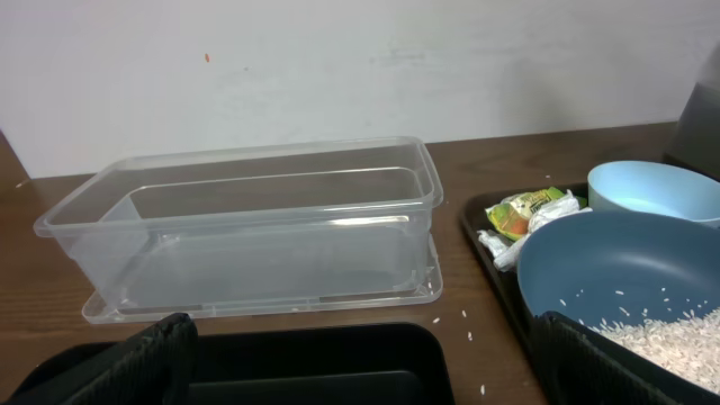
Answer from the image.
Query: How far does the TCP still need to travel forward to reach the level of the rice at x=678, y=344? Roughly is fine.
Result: 11 cm in the pointing direction.
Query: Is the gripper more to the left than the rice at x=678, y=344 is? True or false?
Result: True
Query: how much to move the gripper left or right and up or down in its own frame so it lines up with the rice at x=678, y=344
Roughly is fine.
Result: Shift 22 cm to the right and 13 cm down.
